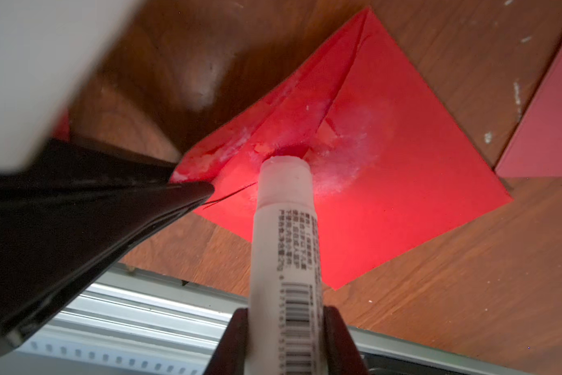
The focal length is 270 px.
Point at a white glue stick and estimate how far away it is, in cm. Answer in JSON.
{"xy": [285, 373], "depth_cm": 6.8}
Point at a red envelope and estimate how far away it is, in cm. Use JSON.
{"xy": [404, 180], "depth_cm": 12.6}
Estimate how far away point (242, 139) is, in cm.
10.8
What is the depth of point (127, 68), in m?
0.096
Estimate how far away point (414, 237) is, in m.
0.149
